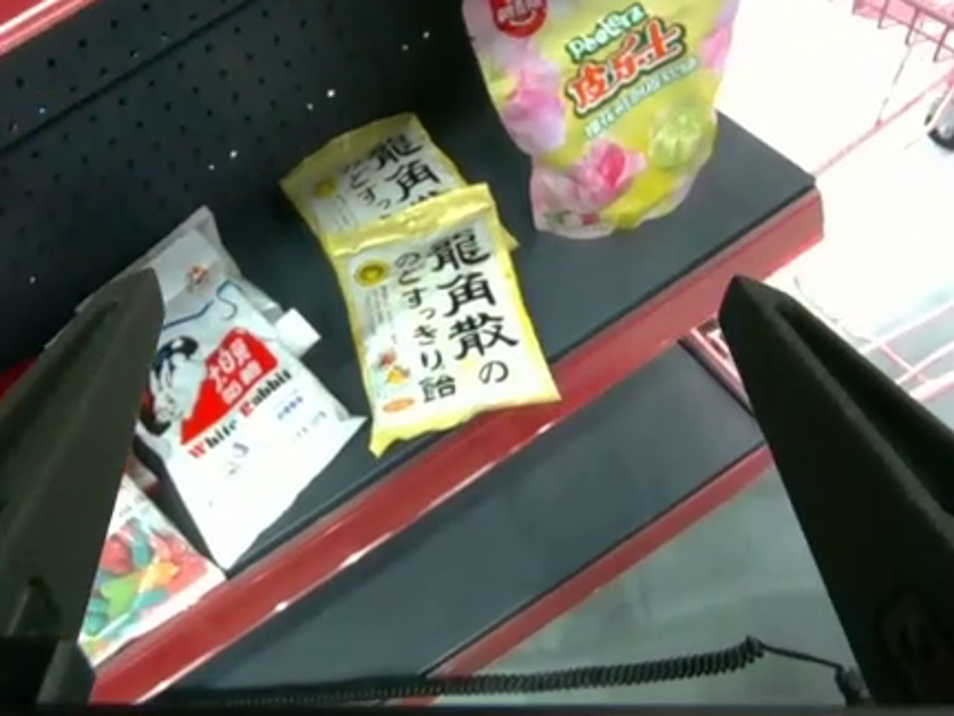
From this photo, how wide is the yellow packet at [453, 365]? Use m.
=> I'd put it at 0.119 meters.
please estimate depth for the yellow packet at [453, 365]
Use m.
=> It's 0.499 meters away.
